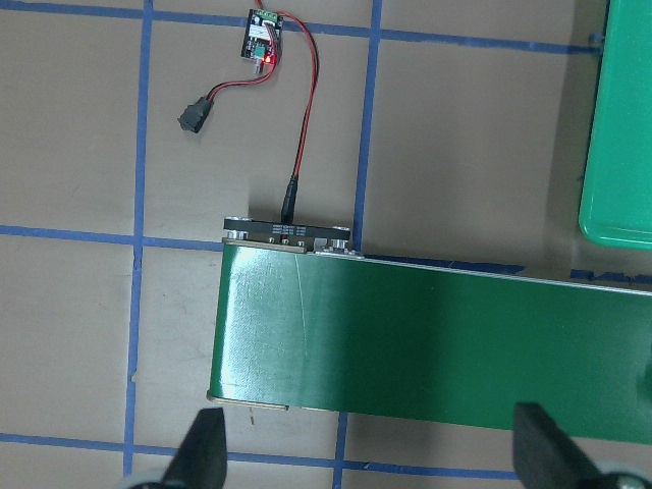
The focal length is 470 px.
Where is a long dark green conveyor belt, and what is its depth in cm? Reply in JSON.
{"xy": [370, 336], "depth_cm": 45.2}
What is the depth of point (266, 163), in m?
0.511
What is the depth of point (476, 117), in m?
0.507
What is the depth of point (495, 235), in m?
0.519
